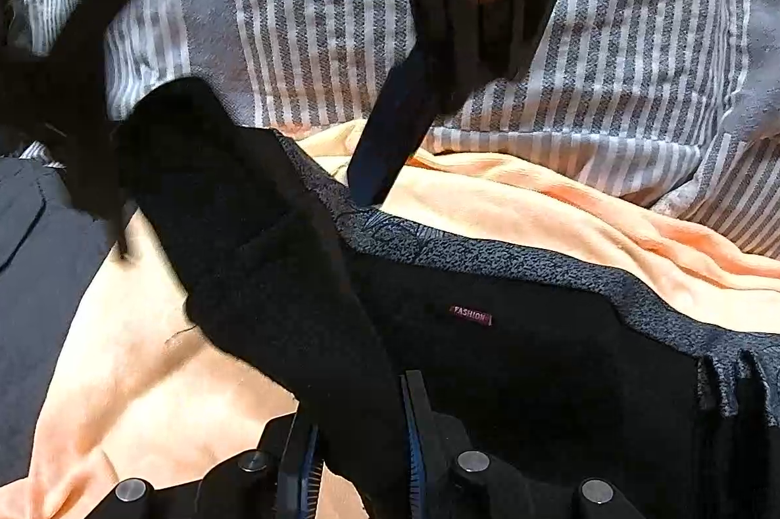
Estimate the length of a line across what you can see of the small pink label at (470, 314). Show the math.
Real size ≈ 2.3 cm
Edges: (450, 308), (492, 321)
Apparent size = √((492 - 450)² + (321 - 308)²) = 44 px
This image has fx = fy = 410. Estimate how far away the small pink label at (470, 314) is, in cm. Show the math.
Depth = focal length × real size / apparent size = 410 × 2.3 / 44 = 21.4 cm
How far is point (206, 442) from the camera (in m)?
0.179
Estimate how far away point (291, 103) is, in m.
0.280
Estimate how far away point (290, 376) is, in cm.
9.9
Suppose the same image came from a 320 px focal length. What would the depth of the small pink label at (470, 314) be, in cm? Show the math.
Depth = focal length × real size / apparent size = 320 × 2.3 / 44 = 16.7 cm
